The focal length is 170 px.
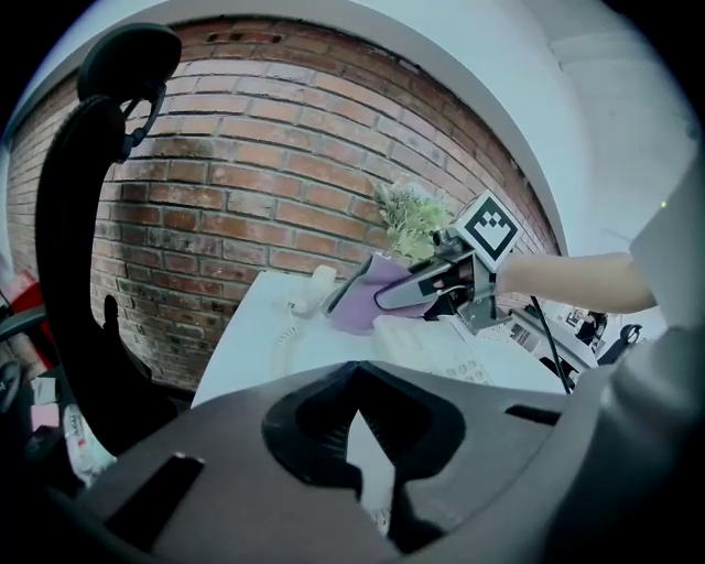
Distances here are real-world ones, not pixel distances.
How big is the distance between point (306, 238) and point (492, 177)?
0.741 metres

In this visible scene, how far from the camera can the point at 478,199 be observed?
0.142m

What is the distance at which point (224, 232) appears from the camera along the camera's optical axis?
0.339m

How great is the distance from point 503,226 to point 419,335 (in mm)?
171

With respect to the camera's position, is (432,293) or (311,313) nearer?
(432,293)

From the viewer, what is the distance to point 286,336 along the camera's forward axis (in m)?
0.201

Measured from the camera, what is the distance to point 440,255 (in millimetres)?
212

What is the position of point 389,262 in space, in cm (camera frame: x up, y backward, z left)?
(2.3, -20.7, -4.5)

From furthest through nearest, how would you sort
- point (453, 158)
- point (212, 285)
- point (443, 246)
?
point (453, 158)
point (212, 285)
point (443, 246)

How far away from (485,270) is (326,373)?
0.179 m

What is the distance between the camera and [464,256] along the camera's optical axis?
15.3 centimetres

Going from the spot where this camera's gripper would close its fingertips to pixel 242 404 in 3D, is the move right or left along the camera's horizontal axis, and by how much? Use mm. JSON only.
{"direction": "left", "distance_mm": 49}

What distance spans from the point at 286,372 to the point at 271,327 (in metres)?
0.085

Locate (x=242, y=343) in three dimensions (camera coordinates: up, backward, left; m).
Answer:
(-0.082, -0.188, 0.146)

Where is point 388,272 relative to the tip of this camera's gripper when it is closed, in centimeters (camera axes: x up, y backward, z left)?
(6.4, -9.7, -3.5)

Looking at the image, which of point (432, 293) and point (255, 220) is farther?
point (255, 220)

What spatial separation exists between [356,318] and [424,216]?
0.868 ft

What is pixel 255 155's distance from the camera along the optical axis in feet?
0.960

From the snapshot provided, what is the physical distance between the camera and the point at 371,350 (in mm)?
252

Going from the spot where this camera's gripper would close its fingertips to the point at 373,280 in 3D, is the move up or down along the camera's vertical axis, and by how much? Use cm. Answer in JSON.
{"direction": "up", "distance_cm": 5.4}

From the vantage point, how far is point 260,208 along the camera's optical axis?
0.346m

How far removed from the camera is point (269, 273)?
0.397m

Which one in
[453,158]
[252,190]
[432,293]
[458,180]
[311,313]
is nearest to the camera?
[432,293]

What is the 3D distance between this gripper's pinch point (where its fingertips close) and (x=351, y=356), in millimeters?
135

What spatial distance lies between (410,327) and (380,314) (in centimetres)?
4.8

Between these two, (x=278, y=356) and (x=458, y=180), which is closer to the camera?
(x=278, y=356)

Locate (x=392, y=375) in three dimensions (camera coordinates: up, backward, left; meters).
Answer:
(-0.054, -0.087, -0.022)
